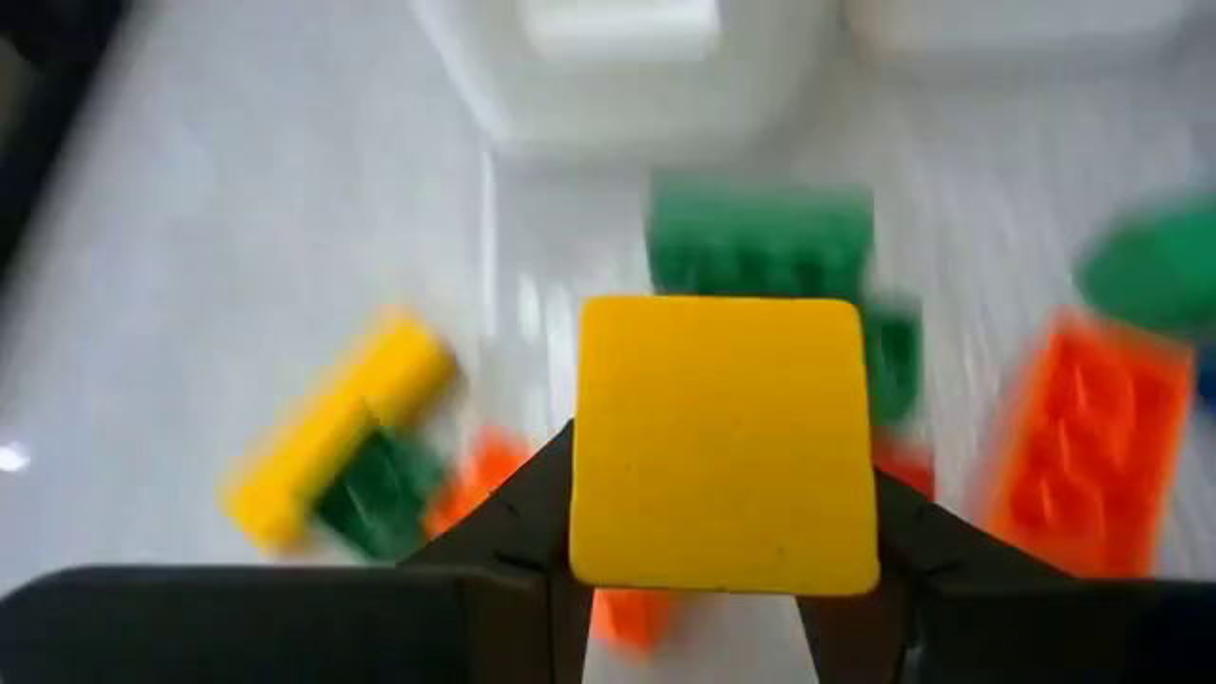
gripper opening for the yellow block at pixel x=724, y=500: 1.2 inches
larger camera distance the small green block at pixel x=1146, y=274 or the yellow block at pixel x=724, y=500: the small green block
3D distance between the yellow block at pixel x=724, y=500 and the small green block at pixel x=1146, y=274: 6.7 inches
